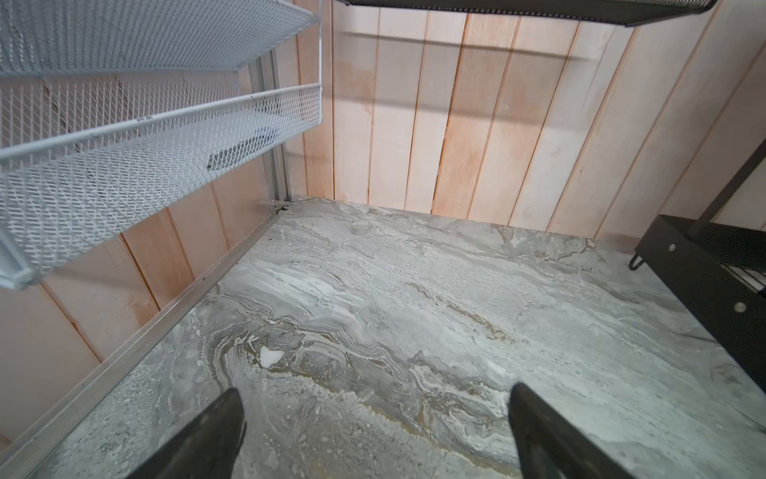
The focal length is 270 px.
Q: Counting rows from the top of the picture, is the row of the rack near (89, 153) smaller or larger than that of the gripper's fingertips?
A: The row number is smaller for the rack near (89, 153).
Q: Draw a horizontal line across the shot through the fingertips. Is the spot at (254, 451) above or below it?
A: The spot at (254, 451) appears below the fingertips in the shot.
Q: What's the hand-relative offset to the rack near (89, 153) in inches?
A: You'd move 5.3 inches to the left, 2.7 inches up and 2.9 inches forward.
